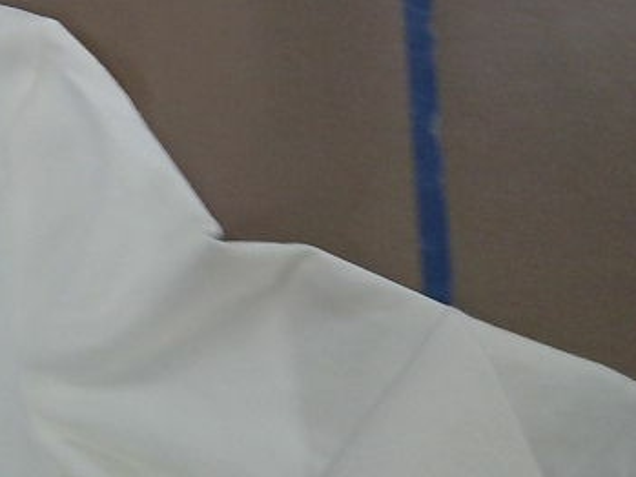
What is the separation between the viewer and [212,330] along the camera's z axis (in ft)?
1.03

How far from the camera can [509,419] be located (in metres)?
0.28

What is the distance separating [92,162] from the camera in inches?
13.46

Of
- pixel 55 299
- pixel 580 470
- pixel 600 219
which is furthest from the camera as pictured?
pixel 55 299

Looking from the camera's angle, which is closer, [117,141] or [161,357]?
[161,357]

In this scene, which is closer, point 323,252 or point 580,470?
point 580,470

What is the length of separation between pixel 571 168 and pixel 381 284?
0.253 feet

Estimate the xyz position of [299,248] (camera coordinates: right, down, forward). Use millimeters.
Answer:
(-7, 4, 307)

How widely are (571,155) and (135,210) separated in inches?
6.43

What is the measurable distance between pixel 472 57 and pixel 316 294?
0.11 meters

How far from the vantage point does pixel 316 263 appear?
0.31 metres

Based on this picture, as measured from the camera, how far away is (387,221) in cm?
32.0

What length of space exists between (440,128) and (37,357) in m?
0.18

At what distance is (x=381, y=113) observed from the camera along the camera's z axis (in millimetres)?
327

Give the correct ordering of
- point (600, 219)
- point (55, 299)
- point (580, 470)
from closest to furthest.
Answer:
point (580, 470)
point (600, 219)
point (55, 299)

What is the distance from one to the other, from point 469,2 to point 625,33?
5.6 centimetres

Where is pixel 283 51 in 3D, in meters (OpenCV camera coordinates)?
(-0.014, -0.076, 0.343)

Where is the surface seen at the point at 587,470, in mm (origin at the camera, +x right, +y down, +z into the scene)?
(84, 73, 278)

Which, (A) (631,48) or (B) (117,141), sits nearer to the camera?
(A) (631,48)

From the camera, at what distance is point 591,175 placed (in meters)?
0.30

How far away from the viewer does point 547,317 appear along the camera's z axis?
30.0 cm

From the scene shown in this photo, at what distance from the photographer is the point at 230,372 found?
12.14 inches
